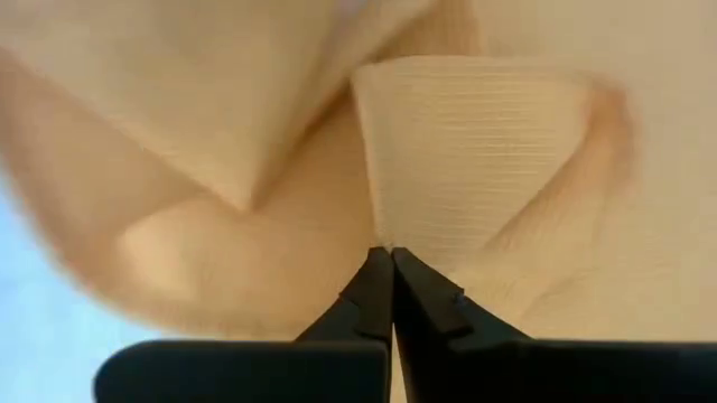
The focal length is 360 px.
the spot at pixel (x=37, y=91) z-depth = 15 centimetres
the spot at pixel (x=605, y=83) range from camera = 17 centimetres
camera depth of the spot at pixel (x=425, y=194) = 14 centimetres
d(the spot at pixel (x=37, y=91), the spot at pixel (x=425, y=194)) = 17 centimetres
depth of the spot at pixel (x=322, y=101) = 15 centimetres
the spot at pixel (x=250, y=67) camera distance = 15 centimetres
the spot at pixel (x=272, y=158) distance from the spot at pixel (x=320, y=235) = 4 centimetres
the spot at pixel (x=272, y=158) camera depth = 15 centimetres
